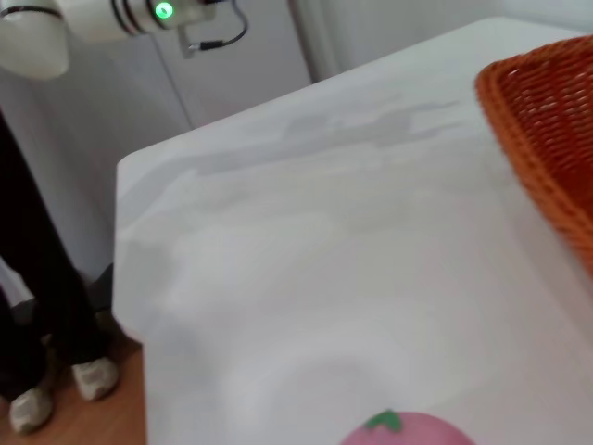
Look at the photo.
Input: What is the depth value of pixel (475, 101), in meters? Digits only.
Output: 0.648
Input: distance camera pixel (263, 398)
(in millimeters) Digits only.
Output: 366
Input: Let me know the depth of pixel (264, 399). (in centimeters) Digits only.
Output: 36.5
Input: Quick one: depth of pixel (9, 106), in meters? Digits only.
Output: 1.816
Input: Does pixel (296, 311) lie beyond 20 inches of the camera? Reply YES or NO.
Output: NO
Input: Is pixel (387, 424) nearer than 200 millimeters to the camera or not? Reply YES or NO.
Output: NO
